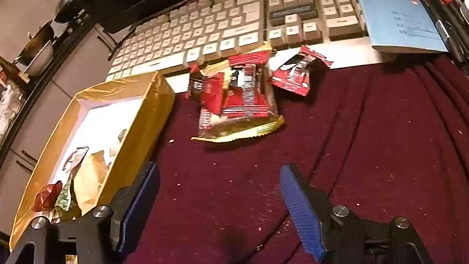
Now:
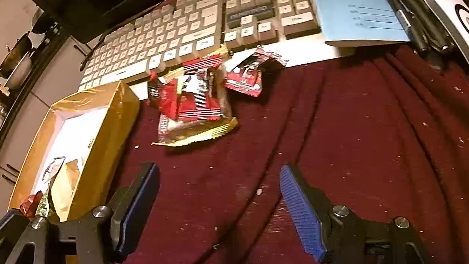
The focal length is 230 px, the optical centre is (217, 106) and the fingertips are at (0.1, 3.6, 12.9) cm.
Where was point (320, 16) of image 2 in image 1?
[366, 21]
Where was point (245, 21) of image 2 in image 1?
[289, 20]
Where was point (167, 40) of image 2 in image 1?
[206, 34]
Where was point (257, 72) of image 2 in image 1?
[304, 72]
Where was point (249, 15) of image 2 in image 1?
[293, 14]
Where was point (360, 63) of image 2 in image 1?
[402, 70]
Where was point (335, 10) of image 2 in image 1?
[380, 16]
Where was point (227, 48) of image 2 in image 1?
[271, 45]
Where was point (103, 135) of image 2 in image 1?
[137, 127]
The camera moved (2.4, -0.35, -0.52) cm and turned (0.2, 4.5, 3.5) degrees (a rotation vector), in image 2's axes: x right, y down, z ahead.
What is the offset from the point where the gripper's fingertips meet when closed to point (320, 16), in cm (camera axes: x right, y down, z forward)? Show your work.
Match in image 1: (366, 21)
Lens distortion: too large to triangulate
Depth ≈ 17.7 cm
Right of the camera ≈ 9.1 cm
Down from the camera ≈ -7.9 cm
Offset = (right, down, depth) - fingertips = (9.1, -7.9, 17.7) - (0.1, 3.6, 12.9) = (9.0, -11.5, 4.8) cm
Between the fingers? no
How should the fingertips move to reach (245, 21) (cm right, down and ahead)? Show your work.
Match in image 1: (289, 20)
Lens distortion: too large to triangulate
Depth ≈ 23.8 cm
Right of the camera ≈ 3.0 cm
Down from the camera ≈ -9.2 cm
Offset = (right, down, depth) - fingertips = (3.0, -9.2, 23.8) - (0.1, 3.6, 12.9) = (2.9, -12.8, 10.9) cm
Between the fingers? no
